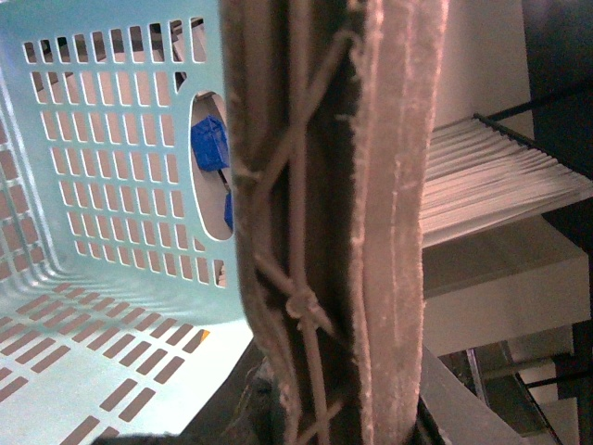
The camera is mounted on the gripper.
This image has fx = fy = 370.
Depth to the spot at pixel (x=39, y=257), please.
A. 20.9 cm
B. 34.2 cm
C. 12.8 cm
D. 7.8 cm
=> B.
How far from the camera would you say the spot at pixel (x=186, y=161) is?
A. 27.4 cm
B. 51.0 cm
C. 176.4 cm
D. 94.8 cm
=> A.
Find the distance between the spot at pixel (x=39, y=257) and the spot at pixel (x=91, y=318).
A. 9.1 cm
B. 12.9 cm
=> A.
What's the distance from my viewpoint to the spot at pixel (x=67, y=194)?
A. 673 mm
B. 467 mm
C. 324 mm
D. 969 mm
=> C.
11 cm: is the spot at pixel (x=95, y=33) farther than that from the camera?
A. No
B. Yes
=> B.
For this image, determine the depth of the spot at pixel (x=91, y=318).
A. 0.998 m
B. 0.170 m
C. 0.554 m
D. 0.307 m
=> D.
